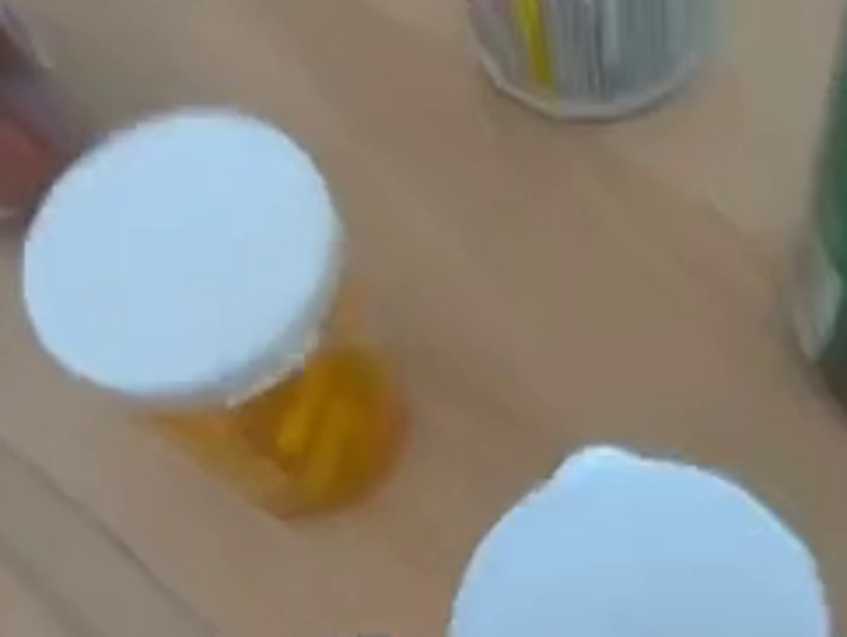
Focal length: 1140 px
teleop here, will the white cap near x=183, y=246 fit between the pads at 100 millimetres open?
Yes
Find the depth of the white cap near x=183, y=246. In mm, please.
Depth: 161 millimetres.
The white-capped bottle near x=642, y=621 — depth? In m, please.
It's about 0.117 metres away.
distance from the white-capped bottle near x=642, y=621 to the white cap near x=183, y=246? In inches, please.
About 3.5 inches.
